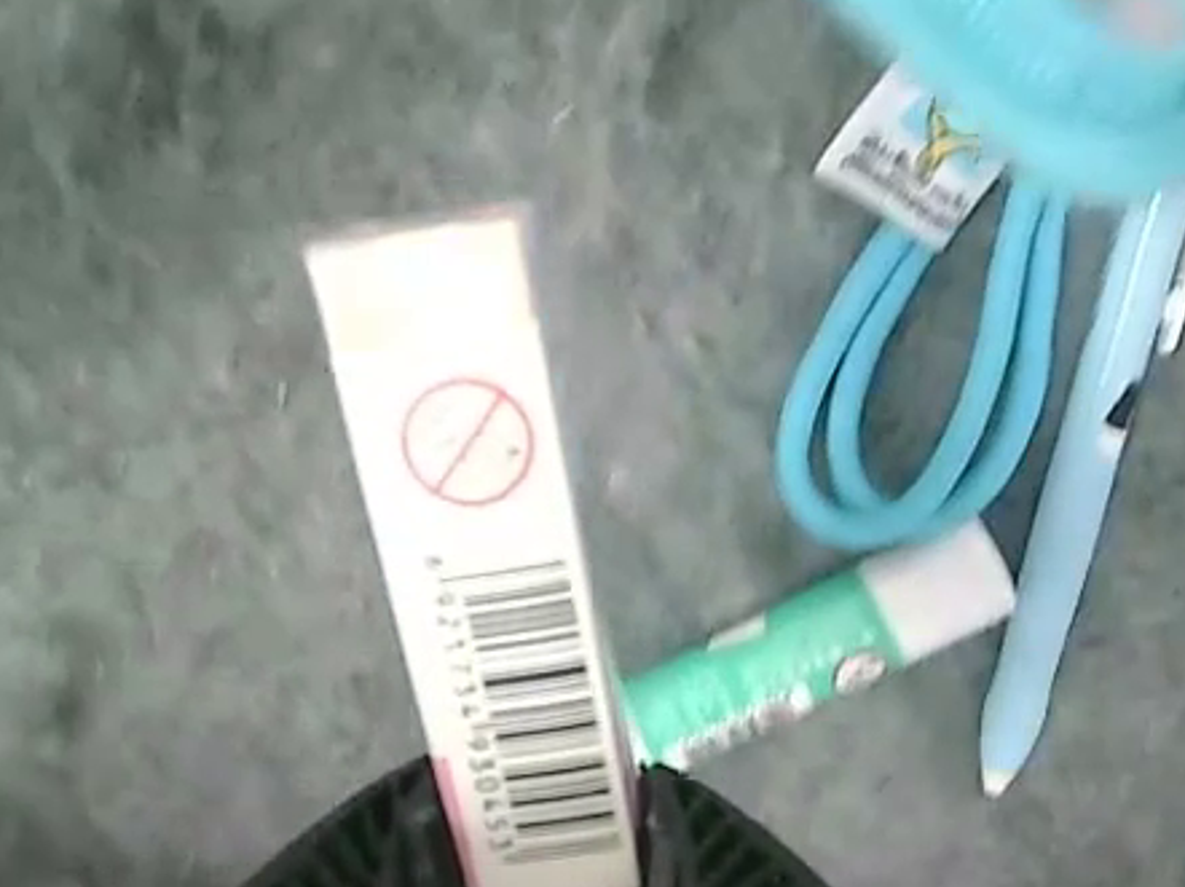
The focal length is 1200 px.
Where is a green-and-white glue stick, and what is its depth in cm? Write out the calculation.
Position in the image: (811, 652)
Opposite edges: (790, 596), (837, 695)
Apparent span = √((837 − 790)² + (695 − 596)²) = 110 px
Physical span ≈ 1.9 cm
Depth = focal length × physical span / apparent span = 1200 × 1.9 / 110 = 20.7 cm
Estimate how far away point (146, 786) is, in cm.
23.5
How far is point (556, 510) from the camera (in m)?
0.102
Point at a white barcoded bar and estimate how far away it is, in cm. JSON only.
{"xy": [473, 529], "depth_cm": 10.2}
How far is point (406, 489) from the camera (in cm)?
10.0
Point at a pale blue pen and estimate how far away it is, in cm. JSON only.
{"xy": [1092, 472], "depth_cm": 20.7}
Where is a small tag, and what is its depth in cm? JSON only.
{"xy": [912, 154], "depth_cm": 19.4}
